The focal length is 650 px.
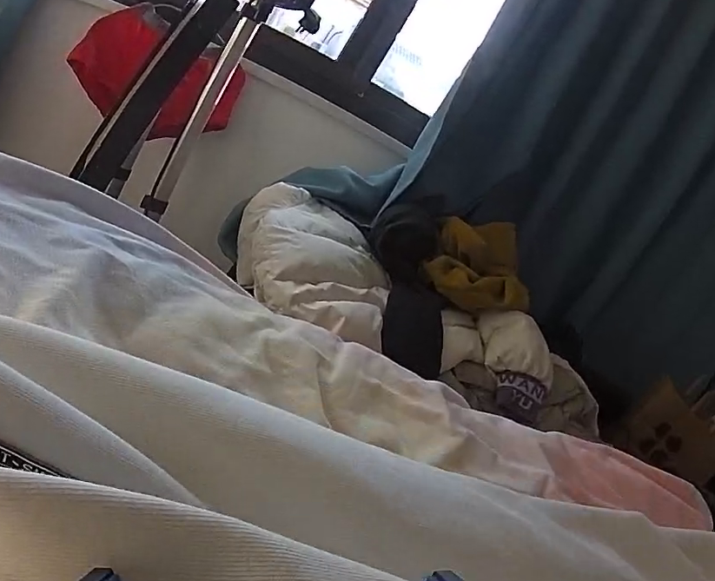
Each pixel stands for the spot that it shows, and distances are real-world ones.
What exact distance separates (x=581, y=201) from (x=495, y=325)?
0.656 meters

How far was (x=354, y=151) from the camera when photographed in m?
1.574

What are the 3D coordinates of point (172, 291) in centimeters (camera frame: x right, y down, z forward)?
(-12.2, -0.1, 42.2)

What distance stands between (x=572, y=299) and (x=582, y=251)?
0.145 metres

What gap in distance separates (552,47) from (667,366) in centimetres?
103.8

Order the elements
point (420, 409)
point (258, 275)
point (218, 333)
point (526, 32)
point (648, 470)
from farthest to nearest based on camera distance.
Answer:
1. point (526, 32)
2. point (258, 275)
3. point (648, 470)
4. point (420, 409)
5. point (218, 333)

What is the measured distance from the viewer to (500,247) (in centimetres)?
137.8

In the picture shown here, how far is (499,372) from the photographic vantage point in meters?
1.158

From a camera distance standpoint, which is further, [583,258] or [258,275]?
[583,258]

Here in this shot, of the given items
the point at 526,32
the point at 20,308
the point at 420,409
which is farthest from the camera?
the point at 526,32

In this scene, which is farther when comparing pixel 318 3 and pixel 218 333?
pixel 318 3

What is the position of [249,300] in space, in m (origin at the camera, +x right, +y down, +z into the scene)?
(-0.084, 0.008, 0.503)

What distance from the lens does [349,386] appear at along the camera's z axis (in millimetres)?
486

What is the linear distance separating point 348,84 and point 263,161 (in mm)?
316

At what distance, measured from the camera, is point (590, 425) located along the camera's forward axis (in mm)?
1283

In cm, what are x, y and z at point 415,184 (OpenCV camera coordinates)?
(13.0, -23.6, 142.0)

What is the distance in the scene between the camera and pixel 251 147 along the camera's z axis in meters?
1.500

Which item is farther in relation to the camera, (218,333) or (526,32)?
(526,32)

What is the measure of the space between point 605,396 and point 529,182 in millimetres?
654

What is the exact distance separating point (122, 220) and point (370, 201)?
0.927 m

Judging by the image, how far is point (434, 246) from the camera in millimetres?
1308

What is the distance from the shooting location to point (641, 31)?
4.965 ft

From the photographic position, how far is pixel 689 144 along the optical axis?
1644 millimetres
